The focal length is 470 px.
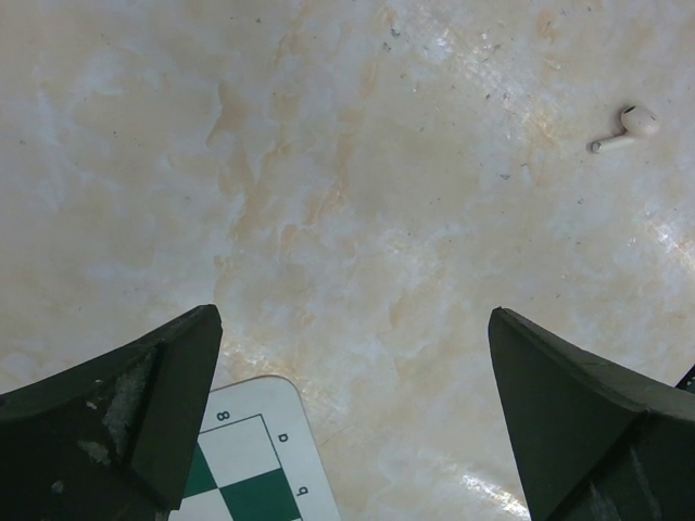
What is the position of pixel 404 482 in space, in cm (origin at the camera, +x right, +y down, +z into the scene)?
(3.4, 13.3, 27.9)

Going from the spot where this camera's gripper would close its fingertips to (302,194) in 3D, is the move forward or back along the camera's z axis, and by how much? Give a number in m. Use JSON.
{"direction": "forward", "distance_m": 0.078}

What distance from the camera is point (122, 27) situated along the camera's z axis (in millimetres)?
199

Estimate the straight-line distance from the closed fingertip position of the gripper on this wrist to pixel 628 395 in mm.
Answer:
83

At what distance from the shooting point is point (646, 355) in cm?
27.9

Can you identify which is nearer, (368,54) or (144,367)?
(144,367)

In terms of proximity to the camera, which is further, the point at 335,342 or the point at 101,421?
the point at 335,342

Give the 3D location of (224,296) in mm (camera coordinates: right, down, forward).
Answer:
(-62, 18, 236)

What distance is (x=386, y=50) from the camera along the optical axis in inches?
8.48

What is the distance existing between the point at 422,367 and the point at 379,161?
11.6 centimetres

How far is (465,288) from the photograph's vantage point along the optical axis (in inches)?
9.91

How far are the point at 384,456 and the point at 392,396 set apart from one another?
39 millimetres

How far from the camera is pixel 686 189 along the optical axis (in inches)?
10.00

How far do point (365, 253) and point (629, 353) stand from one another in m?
0.174

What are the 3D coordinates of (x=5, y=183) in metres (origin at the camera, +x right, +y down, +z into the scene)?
(-0.153, -0.034, 0.209)

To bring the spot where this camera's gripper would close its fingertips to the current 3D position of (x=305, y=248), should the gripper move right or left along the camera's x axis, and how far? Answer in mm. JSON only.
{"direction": "left", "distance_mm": 22}

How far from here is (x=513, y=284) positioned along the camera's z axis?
25.5cm

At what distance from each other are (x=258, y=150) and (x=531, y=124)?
0.135m

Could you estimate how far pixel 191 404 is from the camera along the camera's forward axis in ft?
0.415

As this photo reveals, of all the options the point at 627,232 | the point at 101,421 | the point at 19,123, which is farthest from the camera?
the point at 627,232

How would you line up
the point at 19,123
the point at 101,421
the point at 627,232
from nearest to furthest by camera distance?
the point at 101,421 → the point at 19,123 → the point at 627,232

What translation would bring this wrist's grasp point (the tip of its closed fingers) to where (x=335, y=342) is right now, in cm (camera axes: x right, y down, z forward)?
(-0.8, 2.4, 10.1)

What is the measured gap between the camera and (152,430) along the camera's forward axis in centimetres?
10.2

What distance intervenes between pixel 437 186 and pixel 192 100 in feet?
0.401

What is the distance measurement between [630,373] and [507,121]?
0.167 m

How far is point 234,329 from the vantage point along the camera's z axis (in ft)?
0.789
